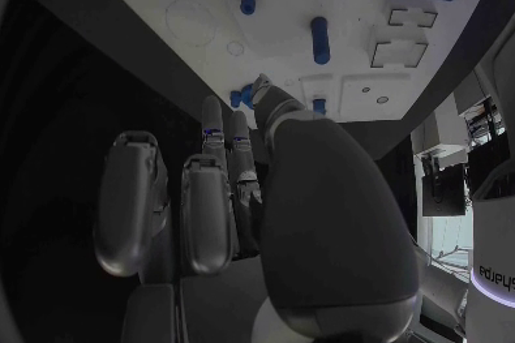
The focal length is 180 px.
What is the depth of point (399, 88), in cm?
24.0
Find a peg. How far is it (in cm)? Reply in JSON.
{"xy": [320, 37], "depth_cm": 14.8}
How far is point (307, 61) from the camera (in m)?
0.225
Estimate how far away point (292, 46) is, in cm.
19.2
